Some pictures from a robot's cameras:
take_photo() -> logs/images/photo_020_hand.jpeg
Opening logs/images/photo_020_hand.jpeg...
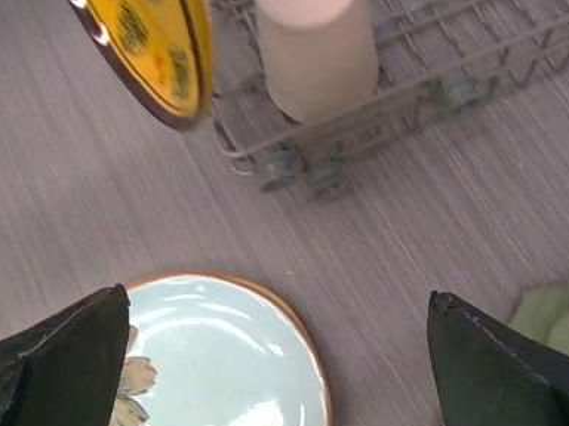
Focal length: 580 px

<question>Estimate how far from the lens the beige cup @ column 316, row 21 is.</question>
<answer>Around 32.3 cm.</answer>
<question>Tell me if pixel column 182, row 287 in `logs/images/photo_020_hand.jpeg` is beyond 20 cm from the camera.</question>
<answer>Yes.</answer>
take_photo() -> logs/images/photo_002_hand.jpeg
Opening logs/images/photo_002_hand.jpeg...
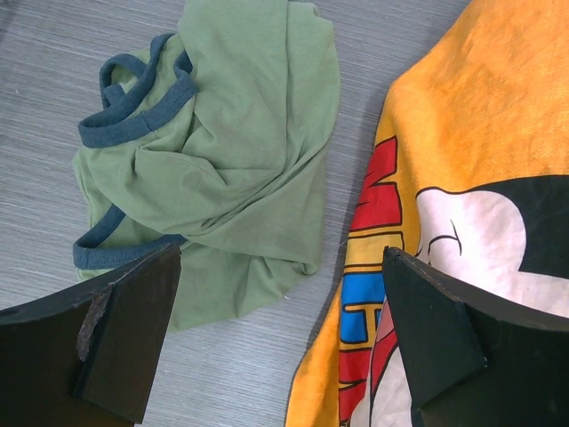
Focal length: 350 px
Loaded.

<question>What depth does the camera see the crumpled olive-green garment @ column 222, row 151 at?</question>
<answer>Around 27.4 cm.</answer>
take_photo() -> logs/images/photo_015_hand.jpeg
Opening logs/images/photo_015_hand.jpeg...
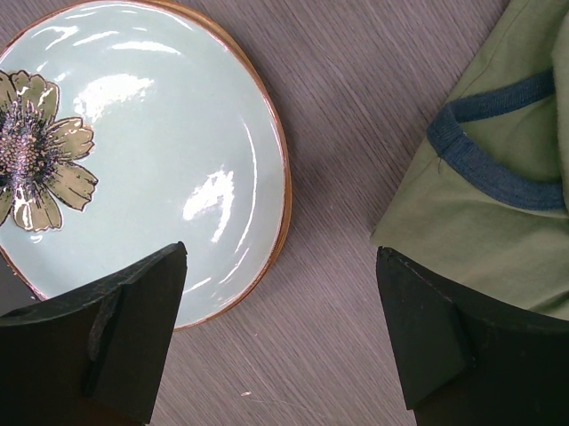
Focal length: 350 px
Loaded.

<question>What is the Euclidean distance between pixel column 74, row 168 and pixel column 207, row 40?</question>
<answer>Around 11.9 cm.</answer>
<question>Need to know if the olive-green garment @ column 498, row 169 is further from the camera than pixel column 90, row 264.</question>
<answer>No.</answer>
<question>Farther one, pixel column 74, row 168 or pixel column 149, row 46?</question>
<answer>Pixel column 74, row 168.</answer>
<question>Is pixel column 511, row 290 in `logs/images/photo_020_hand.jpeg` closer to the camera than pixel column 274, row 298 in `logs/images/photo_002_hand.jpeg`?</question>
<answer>No.</answer>
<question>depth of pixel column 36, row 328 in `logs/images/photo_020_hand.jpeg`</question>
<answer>Around 11.1 cm.</answer>
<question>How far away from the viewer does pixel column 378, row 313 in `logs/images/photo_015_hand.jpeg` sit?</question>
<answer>Around 24.3 cm.</answer>
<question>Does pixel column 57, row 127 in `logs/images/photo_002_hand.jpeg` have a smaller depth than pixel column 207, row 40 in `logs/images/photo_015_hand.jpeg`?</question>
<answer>No.</answer>
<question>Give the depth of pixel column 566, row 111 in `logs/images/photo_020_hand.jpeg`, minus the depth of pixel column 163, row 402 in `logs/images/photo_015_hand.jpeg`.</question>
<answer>14.5 cm.</answer>
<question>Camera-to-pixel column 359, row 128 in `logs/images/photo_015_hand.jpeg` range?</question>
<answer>Around 21.5 cm.</answer>
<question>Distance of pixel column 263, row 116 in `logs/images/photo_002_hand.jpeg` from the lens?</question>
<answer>Around 28.5 cm.</answer>
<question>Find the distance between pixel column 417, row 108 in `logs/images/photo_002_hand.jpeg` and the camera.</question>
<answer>Around 27.9 cm.</answer>
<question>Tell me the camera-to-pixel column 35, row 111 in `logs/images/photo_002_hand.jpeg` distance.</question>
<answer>Around 32.6 cm.</answer>
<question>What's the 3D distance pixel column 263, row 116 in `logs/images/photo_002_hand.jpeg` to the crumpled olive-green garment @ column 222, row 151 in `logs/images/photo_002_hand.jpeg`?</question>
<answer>Around 4.6 cm.</answer>
